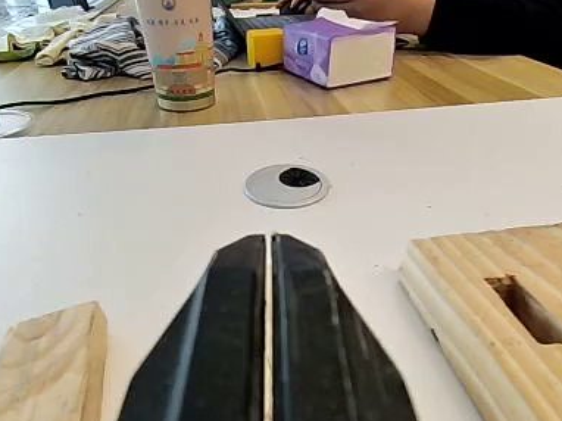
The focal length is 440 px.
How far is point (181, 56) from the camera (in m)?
0.45
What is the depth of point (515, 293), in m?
0.18
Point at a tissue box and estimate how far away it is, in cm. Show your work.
Position in the image: (336, 52)
Edges: (284, 45), (393, 56)
Size in pixels = √((393 − 284)² + (56 − 45)²) = 110 px
True size ≈ 13.4 cm
Depth = focal length × true size ÷ size in pixels = 440 × 13.4 ÷ 110 = 53.6 cm
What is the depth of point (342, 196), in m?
0.28
